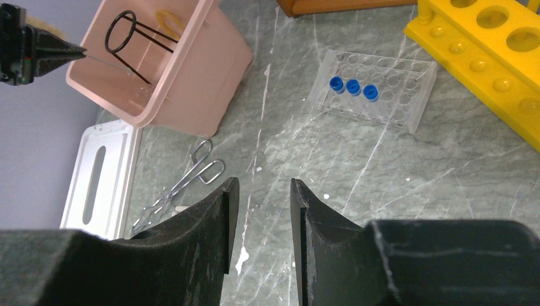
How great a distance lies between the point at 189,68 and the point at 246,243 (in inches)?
9.91

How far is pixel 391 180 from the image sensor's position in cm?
31.9

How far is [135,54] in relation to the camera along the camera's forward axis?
549 mm

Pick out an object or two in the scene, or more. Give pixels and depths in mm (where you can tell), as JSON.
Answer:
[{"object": "chunky yellow rack", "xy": [484, 44], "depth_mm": 227}, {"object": "clear plastic rack", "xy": [395, 95]}]

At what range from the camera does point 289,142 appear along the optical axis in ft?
1.312

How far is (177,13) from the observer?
49.1cm

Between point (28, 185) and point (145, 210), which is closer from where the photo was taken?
point (145, 210)

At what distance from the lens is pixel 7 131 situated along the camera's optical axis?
0.569m

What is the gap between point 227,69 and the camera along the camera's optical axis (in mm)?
420

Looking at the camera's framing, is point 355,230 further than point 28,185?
No

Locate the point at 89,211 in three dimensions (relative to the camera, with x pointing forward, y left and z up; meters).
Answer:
(0.574, 0.389, -0.126)

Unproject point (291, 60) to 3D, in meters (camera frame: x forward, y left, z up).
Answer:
(0.436, -0.027, 0.144)

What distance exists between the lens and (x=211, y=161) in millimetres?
464

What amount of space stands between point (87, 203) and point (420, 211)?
24.79 inches

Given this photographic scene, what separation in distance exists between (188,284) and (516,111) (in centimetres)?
33.2

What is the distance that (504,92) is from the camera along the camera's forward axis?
0.906 feet

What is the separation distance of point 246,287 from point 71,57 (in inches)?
14.47

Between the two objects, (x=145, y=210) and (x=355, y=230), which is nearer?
(x=355, y=230)
